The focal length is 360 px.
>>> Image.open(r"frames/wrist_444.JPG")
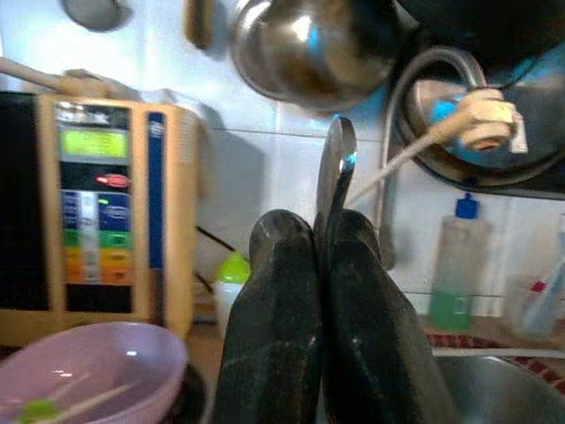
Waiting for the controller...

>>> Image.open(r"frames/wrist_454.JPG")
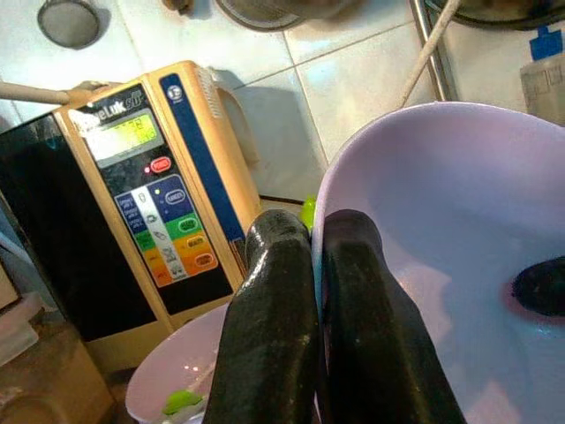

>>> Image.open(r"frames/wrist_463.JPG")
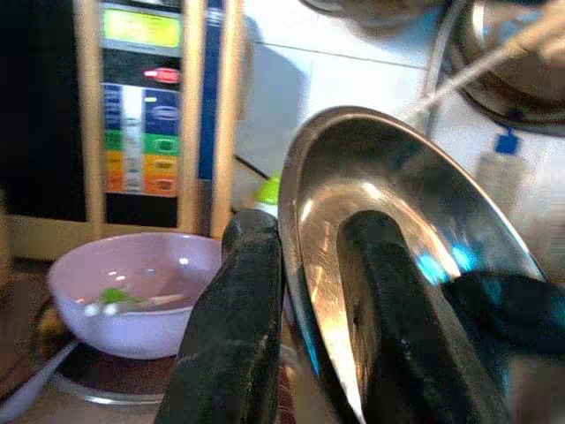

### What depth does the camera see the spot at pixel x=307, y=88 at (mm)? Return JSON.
{"result_mm": 493}

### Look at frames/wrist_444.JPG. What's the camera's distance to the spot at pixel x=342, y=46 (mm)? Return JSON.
{"result_mm": 418}

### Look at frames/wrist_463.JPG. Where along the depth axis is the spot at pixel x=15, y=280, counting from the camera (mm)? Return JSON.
{"result_mm": 336}

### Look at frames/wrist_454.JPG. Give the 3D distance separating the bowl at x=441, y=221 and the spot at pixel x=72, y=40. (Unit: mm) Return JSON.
{"result_mm": 514}

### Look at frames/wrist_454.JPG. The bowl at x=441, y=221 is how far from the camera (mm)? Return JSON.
{"result_mm": 147}

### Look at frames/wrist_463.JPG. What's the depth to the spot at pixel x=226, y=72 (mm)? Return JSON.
{"result_mm": 320}

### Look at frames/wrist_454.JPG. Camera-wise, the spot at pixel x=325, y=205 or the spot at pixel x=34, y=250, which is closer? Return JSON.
{"result": "spot at pixel x=325, y=205"}

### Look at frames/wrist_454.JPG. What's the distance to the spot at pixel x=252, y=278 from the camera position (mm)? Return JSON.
{"result_mm": 69}

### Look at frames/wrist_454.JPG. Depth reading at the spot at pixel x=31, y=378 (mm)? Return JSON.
{"result_mm": 262}

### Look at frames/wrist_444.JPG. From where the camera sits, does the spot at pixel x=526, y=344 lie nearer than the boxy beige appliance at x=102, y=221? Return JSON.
{"result": false}

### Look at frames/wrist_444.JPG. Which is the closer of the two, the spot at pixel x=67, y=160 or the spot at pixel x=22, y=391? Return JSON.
{"result": "spot at pixel x=22, y=391"}

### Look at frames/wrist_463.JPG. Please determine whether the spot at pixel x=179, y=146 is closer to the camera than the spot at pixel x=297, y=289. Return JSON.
{"result": false}

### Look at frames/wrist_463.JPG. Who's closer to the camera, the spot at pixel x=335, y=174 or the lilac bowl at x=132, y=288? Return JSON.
{"result": "spot at pixel x=335, y=174"}

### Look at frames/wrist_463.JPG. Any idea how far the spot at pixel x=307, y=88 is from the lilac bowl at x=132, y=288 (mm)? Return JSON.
{"result_mm": 345}

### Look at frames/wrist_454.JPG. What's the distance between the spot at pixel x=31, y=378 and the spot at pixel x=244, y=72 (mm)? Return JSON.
{"result_mm": 398}

